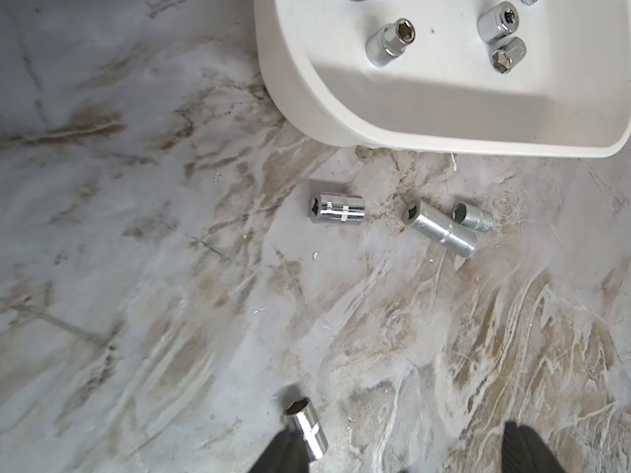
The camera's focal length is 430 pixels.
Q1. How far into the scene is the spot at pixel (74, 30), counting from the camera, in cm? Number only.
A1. 18.7

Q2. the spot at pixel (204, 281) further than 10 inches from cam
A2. No

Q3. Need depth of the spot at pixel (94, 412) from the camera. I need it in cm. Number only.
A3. 19.1

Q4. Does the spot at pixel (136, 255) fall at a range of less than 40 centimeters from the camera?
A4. Yes

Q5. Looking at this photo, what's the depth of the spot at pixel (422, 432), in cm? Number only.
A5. 24.9

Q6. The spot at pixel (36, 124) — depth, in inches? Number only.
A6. 7.2

